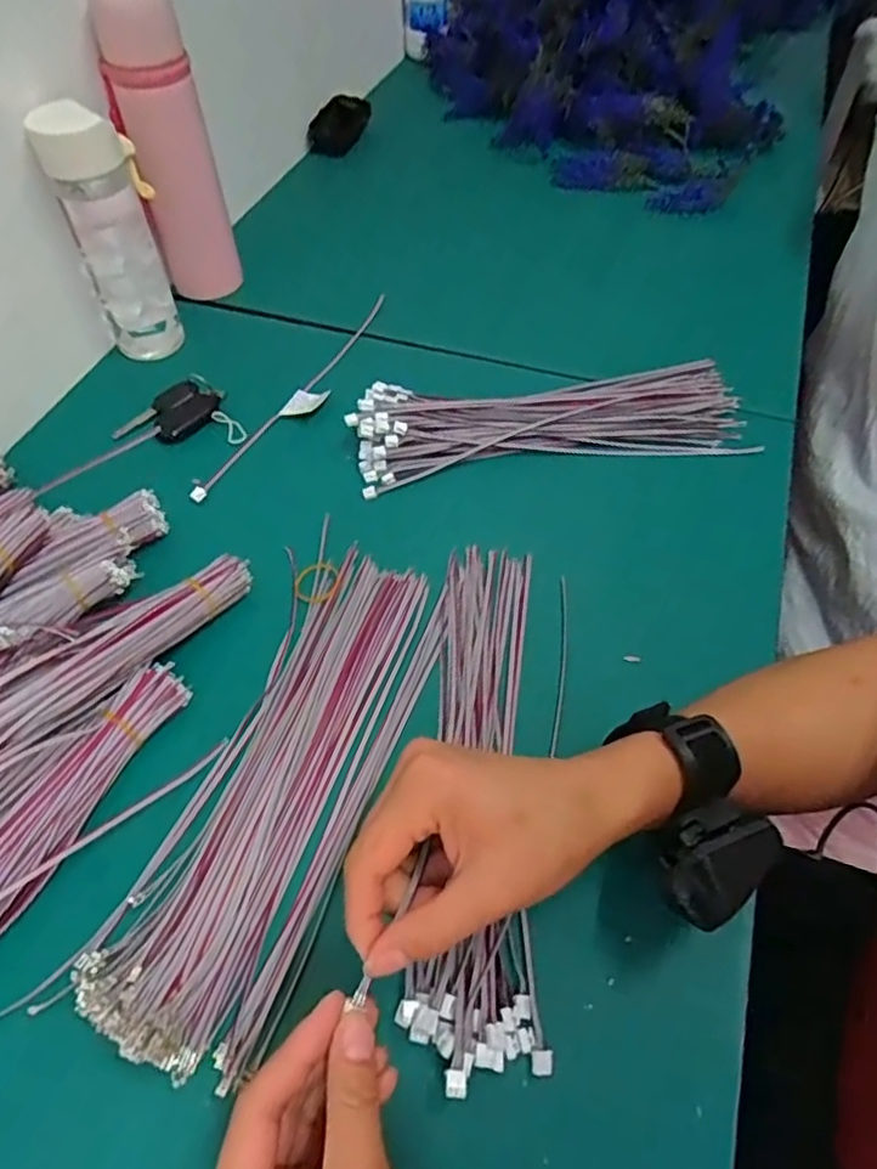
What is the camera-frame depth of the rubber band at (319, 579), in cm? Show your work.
Edge pixels: (292, 584), (336, 583)
True span parallel to the image plane ≈ 3.0 cm
Apparent span = √((336 - 292)² + (584 - 583)²) = 44 px
Focal length ≈ 710 px
Distance from the camera = focal length · true span / apparent span = 710 · 3.0 / 44 = 48.4 cm
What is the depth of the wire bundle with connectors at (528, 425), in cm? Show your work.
Edge pixels: (357, 444), (737, 398)
True span parallel to the image plane ≈ 30.4 cm
Apparent span = √((737 - 357)² + (444 - 398)²) = 383 px
Distance from the camera = focal length · true span / apparent span = 710 · 30.4 / 383 = 56.4 cm
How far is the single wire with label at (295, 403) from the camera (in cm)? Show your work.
Edge pixels: (385, 298), (189, 498)
True span parallel to the image plane ≈ 23.9 cm
Apparent span = √((385 - 189)² + (498 - 298)²) = 280 px
Distance from the camera = focal length · true span / apparent span = 710 · 23.9 / 280 = 60.6 cm
